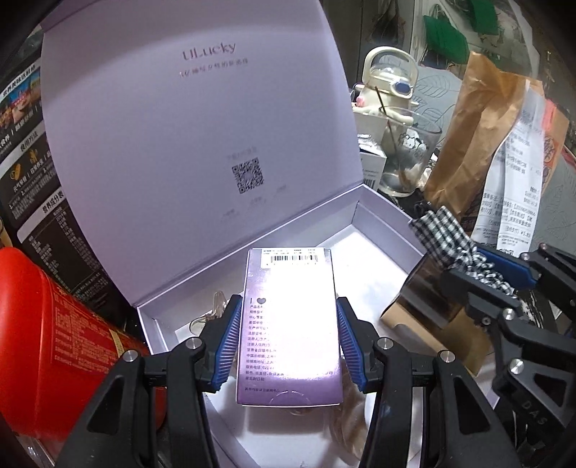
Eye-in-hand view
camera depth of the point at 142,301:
0.122m
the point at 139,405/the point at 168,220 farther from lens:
The point at 168,220
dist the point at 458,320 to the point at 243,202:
0.166m
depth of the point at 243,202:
0.141m
